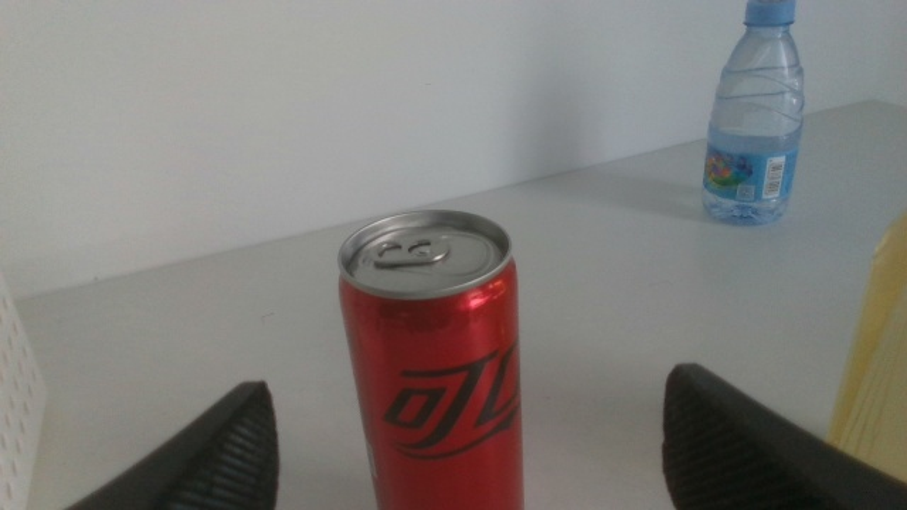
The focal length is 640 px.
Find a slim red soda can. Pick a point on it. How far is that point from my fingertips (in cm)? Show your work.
Where the fingertips would meet: at (475, 421), depth: about 11.9 cm
Slim red soda can: at (427, 261), depth: about 19.3 cm
Ahead = object depth - fingertip depth = 19.3 - 11.9 = 7.4 cm
Right of the fingertips: about -1.2 cm
Down from the fingertips: about -2.9 cm
Total distance = sqrt(ahead^2 + right^2 + down^2) = sqrt(7.4^2 + (-1.2)^2 + (-2.9)^2) = 8.0 cm
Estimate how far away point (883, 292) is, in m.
0.236
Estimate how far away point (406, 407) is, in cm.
19.8
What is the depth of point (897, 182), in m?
0.557
